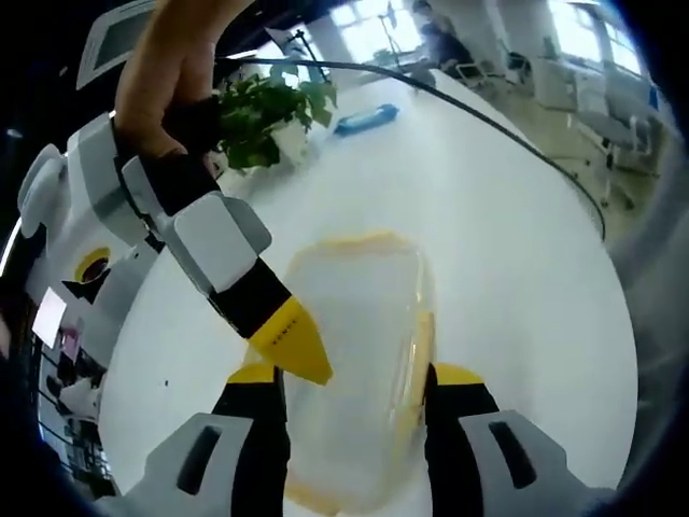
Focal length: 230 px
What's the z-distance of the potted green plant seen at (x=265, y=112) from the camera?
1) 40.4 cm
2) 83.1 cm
1)
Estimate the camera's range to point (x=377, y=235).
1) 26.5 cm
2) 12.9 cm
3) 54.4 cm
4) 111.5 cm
1)
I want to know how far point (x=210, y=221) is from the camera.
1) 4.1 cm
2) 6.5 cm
2)
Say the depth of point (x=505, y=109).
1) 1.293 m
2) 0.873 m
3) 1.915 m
3)
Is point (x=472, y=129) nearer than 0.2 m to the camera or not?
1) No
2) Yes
1)
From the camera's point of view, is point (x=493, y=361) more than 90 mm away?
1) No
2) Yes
2)
